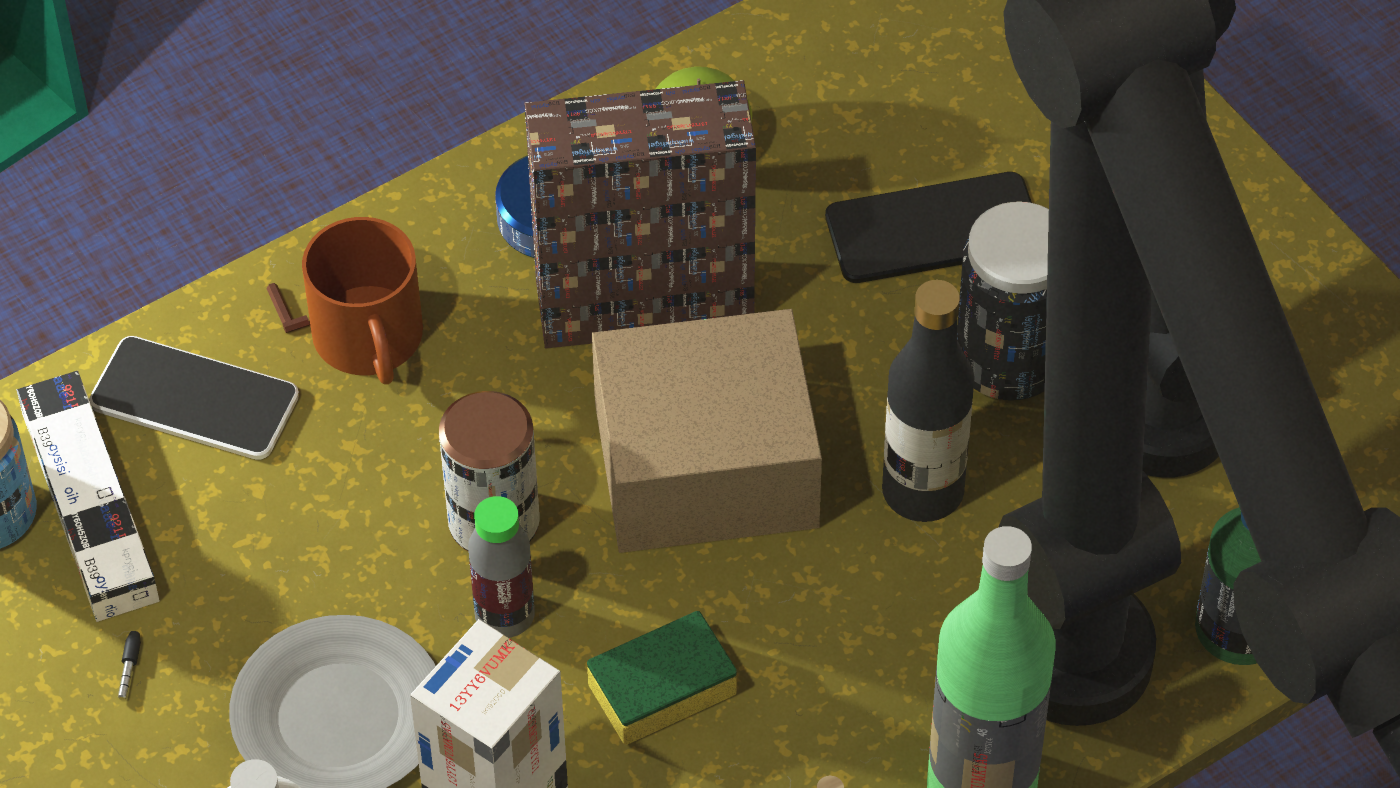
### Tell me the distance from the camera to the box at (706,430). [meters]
roughly 2.76 m

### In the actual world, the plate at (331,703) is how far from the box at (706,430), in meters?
roughly 0.33 m

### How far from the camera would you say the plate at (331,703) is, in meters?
roughly 2.73 m

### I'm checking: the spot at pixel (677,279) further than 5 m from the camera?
no

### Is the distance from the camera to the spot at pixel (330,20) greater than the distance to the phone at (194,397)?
yes

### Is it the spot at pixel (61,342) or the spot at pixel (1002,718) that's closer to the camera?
the spot at pixel (1002,718)

